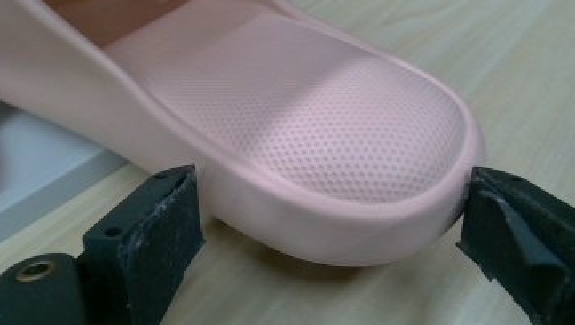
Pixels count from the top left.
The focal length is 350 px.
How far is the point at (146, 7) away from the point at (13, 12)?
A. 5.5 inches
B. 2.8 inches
B

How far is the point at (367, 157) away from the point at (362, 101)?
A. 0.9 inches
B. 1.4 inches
A

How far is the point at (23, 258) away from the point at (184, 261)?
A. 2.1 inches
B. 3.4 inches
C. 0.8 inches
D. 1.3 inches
B

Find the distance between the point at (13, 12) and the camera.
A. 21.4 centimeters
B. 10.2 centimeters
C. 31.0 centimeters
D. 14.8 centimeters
B

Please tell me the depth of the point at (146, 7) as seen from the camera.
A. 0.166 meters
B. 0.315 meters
A

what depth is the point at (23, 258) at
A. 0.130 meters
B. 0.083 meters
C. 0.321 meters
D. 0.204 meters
A

